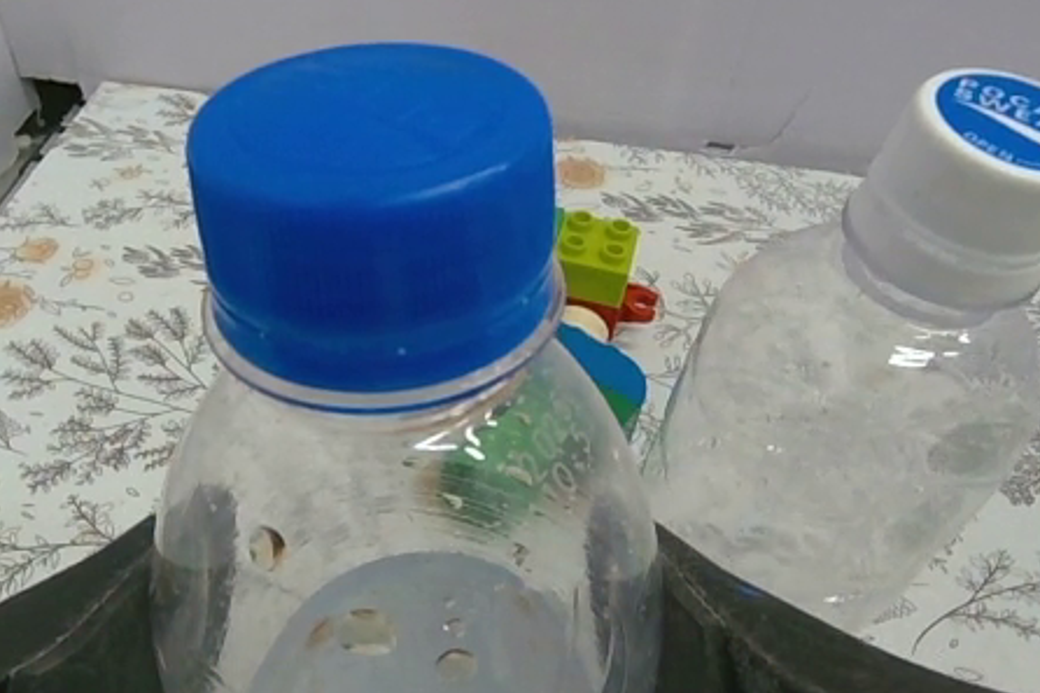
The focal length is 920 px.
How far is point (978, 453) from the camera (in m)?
0.160
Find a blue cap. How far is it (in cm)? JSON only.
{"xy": [376, 178], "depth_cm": 6.3}
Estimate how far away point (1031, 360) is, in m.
0.164
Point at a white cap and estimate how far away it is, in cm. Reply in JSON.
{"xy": [992, 166], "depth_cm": 12.7}
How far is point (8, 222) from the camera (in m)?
0.440
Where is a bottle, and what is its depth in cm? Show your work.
Position in the image: (856, 395)
Endpoints: (763, 247), (1039, 426)
Span in pixels = sqrt((1039 - 763)^2 + (426 - 247)^2) = 329 px
Physical span ≈ 5.9 cm
Distance from the camera = focal length * physical span / span in pixels = 920 * 5.9 / 329 = 16.5 cm
